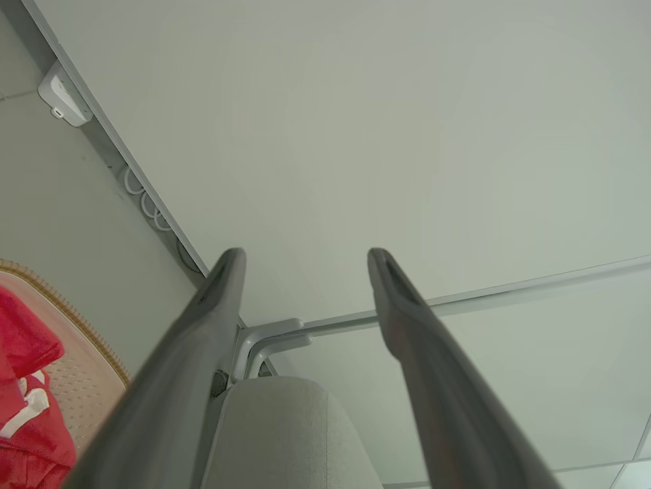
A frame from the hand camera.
pixel (215, 183) depth from viewpoint:
68.3 centimetres
distance between pixel (480, 194) and pixel (32, 64):
88.9 centimetres
dist pixel (545, 361) to pixel (466, 180):
67.8 centimetres
d(pixel (420, 119), pixel (397, 165)):
9.4 centimetres
pixel (32, 64) camera distance:
55.6 centimetres
pixel (397, 165) camera depth:
65.1 centimetres
depth to pixel (545, 361):
98.8 centimetres
distance camera to pixel (466, 180):
66.8 centimetres
